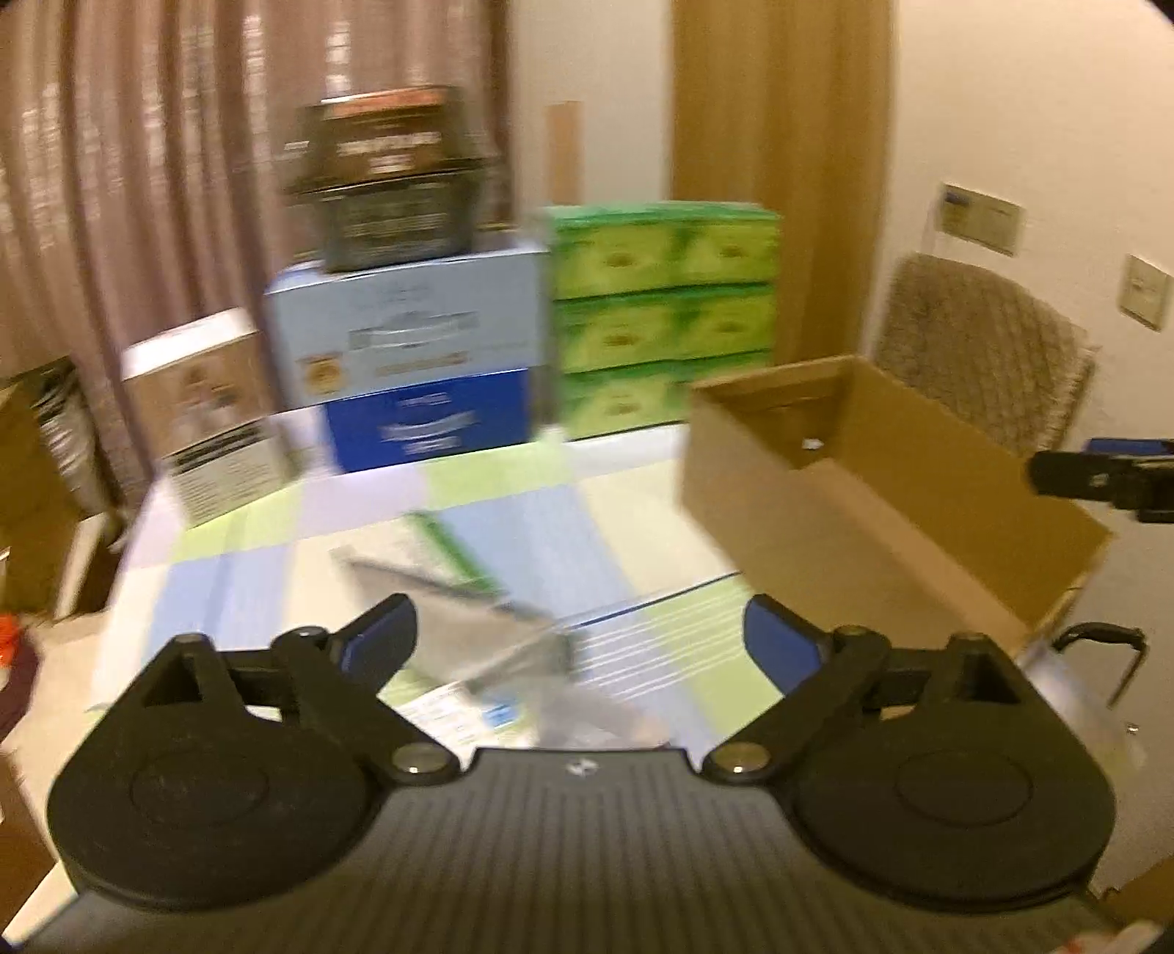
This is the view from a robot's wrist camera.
If the carton at (x=890, y=498) were pushed directly toward the centre of the photo, which way would it move in the image, right or left?
Left
Taking x to grow rightward, would the offset dx = x_centre - x_object for the carton at (x=890, y=498) be negative or positive?
Negative
